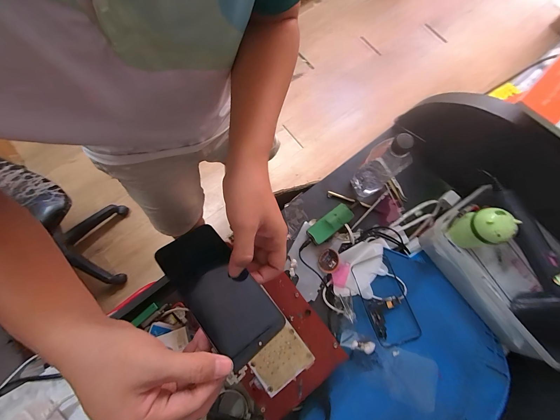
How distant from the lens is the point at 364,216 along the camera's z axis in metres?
0.549

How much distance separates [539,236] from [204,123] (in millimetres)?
573

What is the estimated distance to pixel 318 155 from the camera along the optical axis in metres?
1.573

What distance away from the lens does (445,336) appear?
0.414 metres

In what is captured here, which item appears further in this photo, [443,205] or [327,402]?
[443,205]

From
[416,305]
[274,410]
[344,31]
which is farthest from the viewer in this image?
[344,31]

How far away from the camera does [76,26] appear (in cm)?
20.4

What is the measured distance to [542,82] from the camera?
367 millimetres

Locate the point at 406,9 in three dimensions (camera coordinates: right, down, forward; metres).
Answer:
(0.822, -1.304, 1.643)

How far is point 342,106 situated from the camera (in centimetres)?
160.2

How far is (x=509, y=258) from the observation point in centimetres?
43.8

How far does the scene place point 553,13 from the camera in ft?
5.536

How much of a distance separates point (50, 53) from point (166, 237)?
135.2 centimetres

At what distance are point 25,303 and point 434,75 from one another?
194.2 cm

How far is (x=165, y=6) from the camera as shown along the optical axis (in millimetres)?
222

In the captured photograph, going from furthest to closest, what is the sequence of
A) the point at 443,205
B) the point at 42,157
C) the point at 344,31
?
1. the point at 344,31
2. the point at 42,157
3. the point at 443,205

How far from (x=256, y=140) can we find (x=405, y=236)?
372 millimetres

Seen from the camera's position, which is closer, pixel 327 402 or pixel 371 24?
pixel 327 402

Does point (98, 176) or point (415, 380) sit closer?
point (415, 380)

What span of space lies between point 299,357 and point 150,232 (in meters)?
1.297

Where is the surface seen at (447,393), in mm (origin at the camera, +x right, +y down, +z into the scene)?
(250, 275, 378)

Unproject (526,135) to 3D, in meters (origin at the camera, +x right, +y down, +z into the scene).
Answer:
(0.394, -0.119, 0.403)

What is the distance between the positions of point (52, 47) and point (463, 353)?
0.627 m
